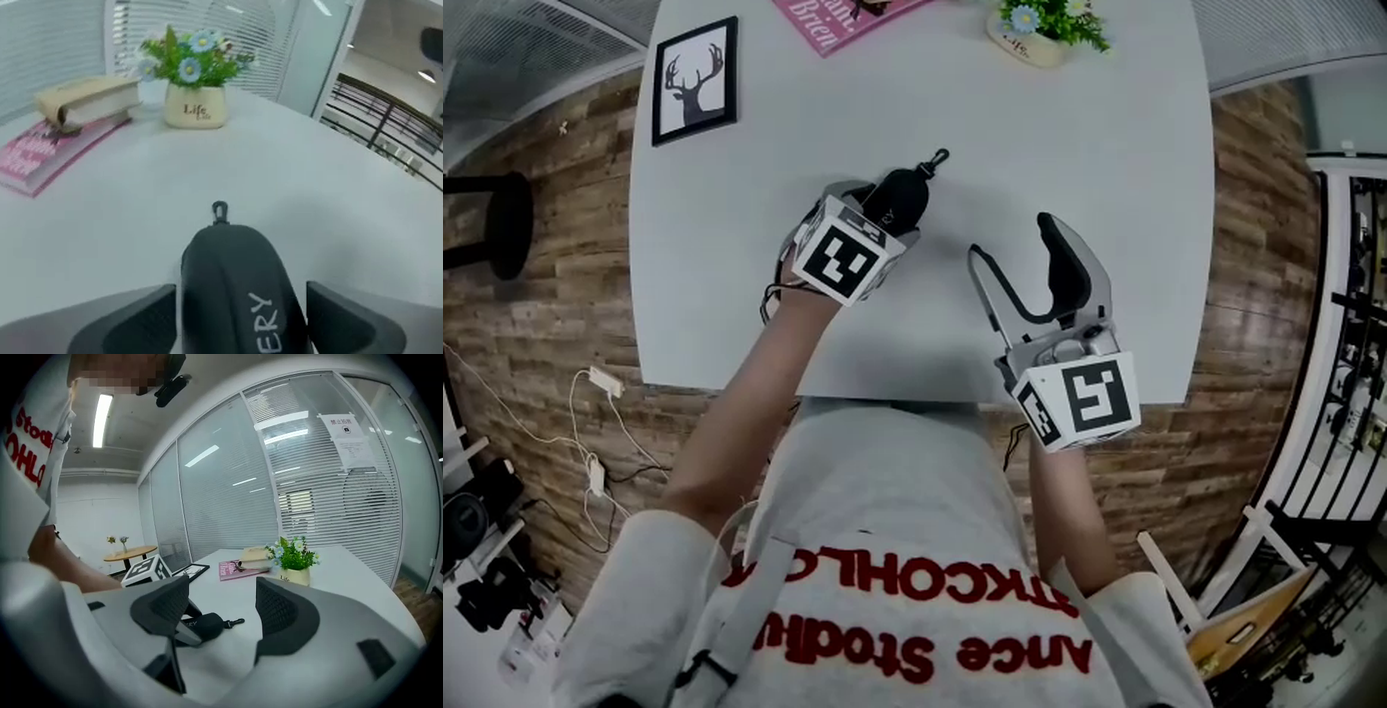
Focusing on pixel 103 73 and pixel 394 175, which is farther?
pixel 103 73

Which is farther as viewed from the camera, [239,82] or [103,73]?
[239,82]

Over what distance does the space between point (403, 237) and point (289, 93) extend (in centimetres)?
149.4

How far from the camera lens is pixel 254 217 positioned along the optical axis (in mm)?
186

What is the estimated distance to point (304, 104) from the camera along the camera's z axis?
1.716m

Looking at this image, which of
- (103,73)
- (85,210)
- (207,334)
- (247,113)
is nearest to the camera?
(207,334)

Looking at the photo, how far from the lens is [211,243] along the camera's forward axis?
0.358 ft

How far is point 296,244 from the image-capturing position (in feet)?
0.532

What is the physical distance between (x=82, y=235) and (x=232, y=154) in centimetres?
22.7

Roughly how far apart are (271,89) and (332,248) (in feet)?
4.156

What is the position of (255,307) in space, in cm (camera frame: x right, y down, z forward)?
(1.6, 6.7, 7.7)

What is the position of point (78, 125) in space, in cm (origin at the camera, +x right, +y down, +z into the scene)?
(-22.5, -8.6, 24.7)

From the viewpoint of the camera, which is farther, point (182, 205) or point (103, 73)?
point (103, 73)

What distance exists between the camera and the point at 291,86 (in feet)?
4.498

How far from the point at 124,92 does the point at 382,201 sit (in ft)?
1.598

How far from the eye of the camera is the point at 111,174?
0.728 feet

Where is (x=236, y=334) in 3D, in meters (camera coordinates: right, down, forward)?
(0.006, 0.077, 0.069)

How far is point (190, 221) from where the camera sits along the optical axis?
0.175 metres

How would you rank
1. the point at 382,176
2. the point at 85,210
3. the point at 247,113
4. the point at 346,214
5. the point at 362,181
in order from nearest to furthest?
the point at 85,210, the point at 346,214, the point at 362,181, the point at 382,176, the point at 247,113

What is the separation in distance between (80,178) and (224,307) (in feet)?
0.777

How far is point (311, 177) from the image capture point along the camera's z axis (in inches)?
10.20

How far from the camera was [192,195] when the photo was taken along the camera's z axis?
0.205m

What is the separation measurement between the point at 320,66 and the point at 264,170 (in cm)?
186.7
